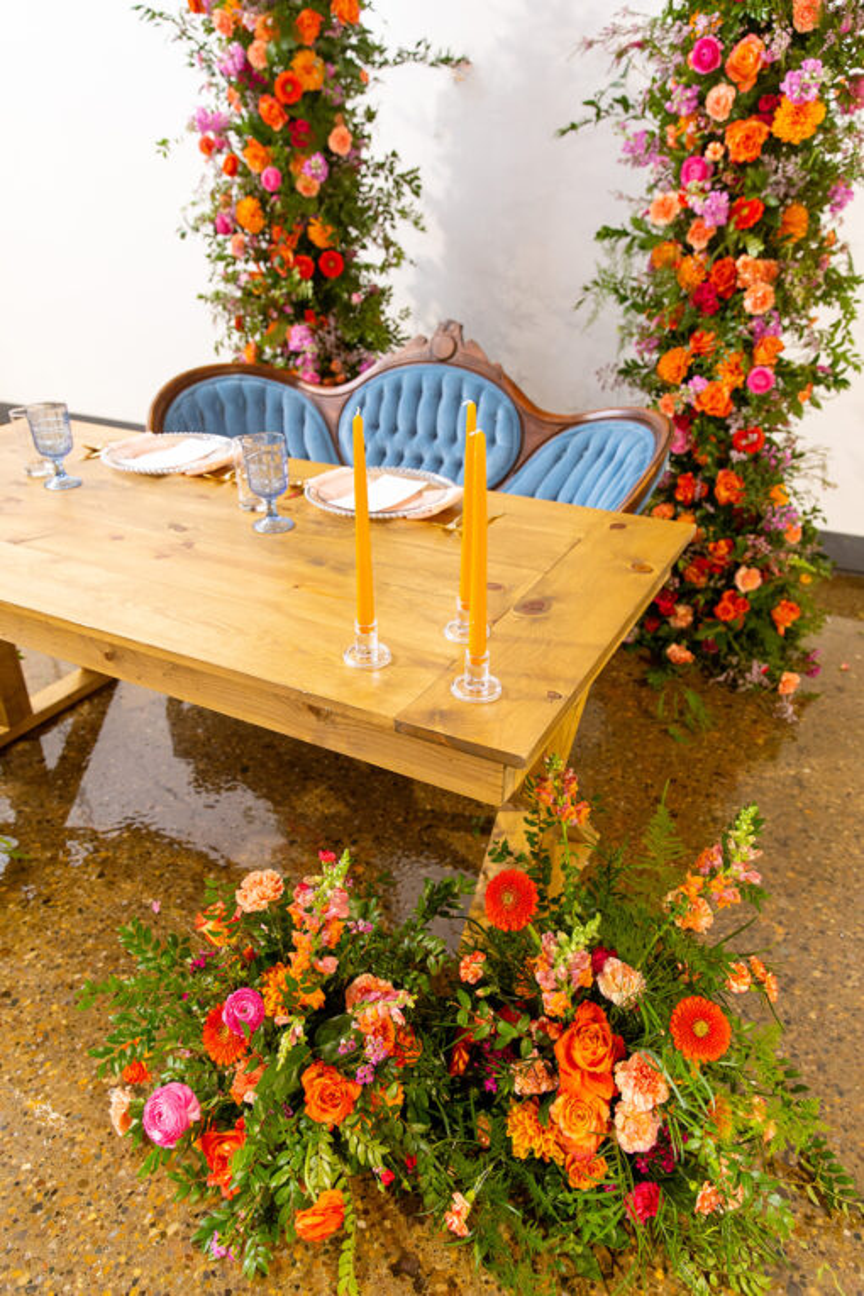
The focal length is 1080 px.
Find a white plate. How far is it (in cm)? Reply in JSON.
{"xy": [409, 509], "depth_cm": 194.9}
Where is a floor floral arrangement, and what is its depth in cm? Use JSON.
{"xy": [481, 1063], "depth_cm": 158.3}
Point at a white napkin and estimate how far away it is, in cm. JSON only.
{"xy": [175, 454], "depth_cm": 223.5}
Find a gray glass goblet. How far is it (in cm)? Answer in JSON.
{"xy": [268, 480], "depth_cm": 185.5}
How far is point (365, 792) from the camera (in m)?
2.389
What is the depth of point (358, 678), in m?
1.444
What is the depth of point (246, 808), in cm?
232.1
